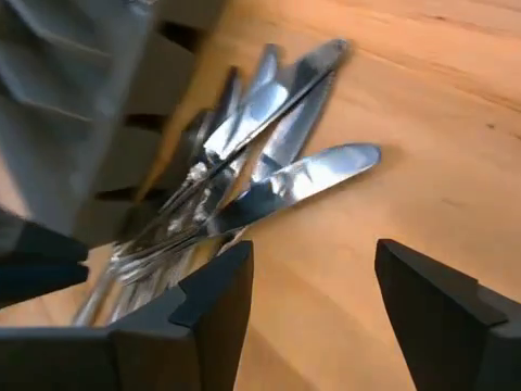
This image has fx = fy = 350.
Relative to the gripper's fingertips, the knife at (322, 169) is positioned 0.7 centimeters to the right, 1.0 centimeters up and 6.0 centimeters forward.
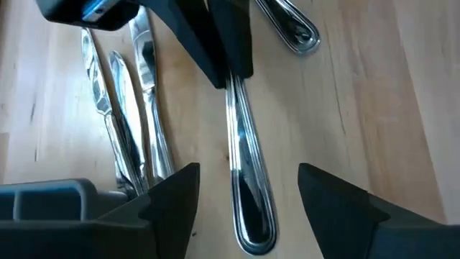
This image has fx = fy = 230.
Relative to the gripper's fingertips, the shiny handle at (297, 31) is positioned 3.4 centimeters to the right, 6.5 centimeters up and 7.2 centimeters forward.
